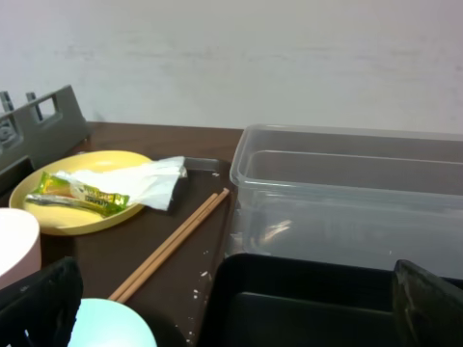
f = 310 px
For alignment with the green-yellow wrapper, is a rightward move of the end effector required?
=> no
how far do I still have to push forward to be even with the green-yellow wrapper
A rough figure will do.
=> around 273 mm
